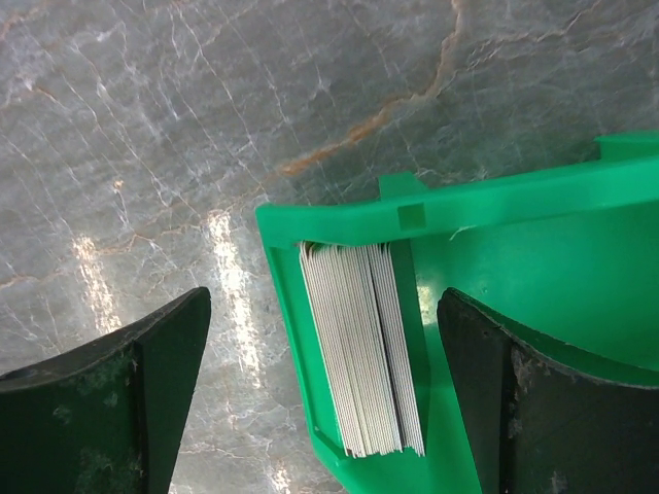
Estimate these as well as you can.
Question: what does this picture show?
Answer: Two dark gripper fingers are positioned around a row of thin whitish pieces in a green plastic container on a veined grey surface.

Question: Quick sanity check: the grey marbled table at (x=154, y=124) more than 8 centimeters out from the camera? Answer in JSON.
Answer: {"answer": true}

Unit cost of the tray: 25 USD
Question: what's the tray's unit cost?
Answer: The tray's unit cost is 25 USD.

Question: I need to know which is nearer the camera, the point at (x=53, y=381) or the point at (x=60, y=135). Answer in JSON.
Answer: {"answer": "point at (x=53, y=381)"}

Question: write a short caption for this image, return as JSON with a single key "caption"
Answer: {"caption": "Green plastic container holding a stack of thin pale sheets on a grey marbled surface"}

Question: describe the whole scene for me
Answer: A green plastic container sits on a shiny grey surface with white and brown veins, with a stack of thin, pale, flat pieces standing on edge at its left end. Two dark gripper fingers come in from the bottom left and bottom right, on either side of the stack. Light reflects off the surface on the left.

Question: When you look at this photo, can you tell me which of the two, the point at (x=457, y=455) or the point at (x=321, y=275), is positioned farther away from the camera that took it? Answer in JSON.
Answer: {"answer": "point at (x=457, y=455)"}

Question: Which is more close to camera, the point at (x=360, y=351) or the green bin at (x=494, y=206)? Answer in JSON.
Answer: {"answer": "green bin"}

